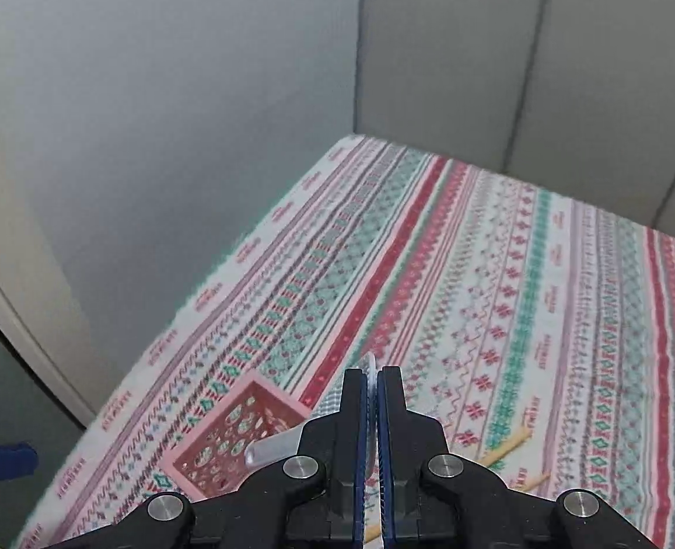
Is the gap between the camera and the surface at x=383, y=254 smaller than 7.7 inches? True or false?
False.
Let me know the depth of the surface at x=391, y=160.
Roughly 19.7 inches.
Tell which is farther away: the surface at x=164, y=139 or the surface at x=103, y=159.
The surface at x=164, y=139.
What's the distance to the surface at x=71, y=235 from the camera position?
Roughly 16.6 inches.
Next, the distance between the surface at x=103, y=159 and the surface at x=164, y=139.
Roughly 4.0 inches.
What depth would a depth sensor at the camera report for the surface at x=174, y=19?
Roughly 16.6 inches.
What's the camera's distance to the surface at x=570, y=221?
Roughly 16.9 inches.
